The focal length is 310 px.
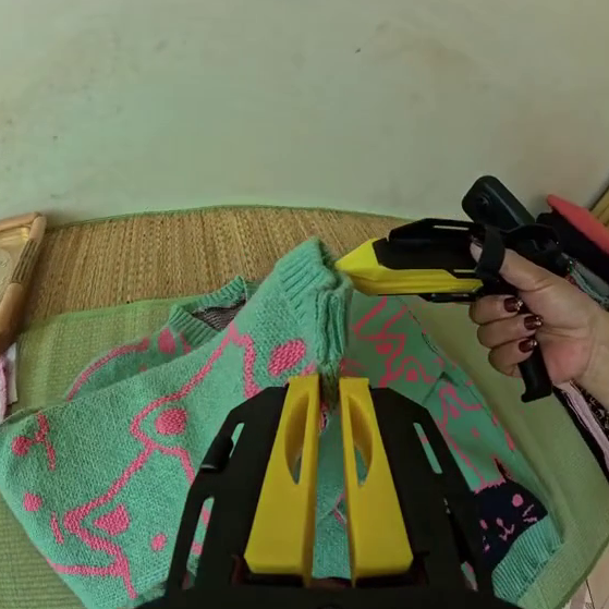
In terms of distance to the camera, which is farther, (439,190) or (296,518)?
(439,190)

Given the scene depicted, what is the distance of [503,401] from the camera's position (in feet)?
1.588

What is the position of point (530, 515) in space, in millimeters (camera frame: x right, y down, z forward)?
(351, 303, 309)

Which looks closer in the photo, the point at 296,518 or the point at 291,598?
the point at 291,598

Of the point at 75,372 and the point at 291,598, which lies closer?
the point at 291,598

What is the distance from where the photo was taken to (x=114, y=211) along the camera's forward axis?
61.0cm

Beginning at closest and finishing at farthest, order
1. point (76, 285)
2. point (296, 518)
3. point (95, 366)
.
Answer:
point (296, 518)
point (95, 366)
point (76, 285)

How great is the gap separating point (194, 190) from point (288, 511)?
70.6 centimetres

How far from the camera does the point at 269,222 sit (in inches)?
27.26

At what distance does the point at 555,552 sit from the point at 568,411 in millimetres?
358

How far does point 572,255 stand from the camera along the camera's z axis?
2.813ft

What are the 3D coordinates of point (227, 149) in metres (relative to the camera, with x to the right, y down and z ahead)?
(-0.163, -0.331, 0.616)

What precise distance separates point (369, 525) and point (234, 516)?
0.110ft

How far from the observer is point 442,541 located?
50 millimetres

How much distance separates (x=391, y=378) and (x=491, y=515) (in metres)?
0.263

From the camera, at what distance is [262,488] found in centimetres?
7.0

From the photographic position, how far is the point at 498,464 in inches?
14.81

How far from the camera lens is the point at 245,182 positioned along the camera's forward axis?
2.242 feet

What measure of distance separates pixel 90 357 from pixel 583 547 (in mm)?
931

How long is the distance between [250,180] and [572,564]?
102.7 cm

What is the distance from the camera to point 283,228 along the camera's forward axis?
0.691m

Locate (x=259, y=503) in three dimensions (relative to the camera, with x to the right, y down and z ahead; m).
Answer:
(-0.012, 0.049, 0.065)

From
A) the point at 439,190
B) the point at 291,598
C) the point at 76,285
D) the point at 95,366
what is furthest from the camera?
the point at 439,190
